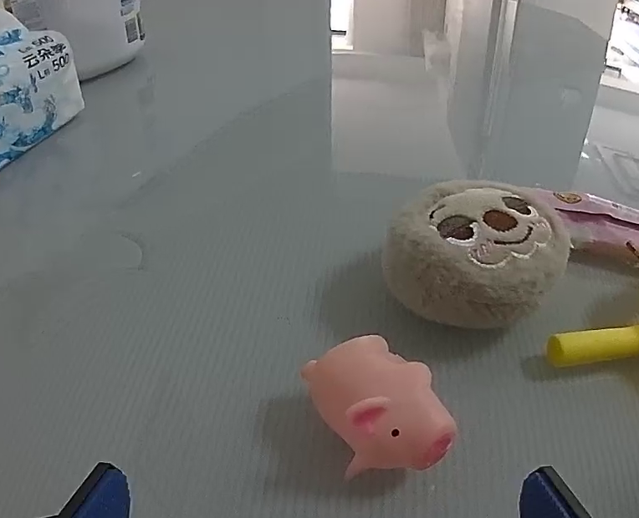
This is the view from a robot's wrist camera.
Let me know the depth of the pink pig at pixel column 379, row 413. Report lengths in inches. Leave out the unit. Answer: 5.3
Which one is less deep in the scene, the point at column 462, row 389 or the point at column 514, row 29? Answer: point at column 462, row 389
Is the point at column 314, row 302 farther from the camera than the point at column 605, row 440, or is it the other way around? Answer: point at column 314, row 302
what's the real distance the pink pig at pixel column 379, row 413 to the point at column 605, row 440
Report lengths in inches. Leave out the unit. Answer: 3.7
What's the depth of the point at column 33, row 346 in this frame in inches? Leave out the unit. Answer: 7.8
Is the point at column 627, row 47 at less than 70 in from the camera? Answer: No
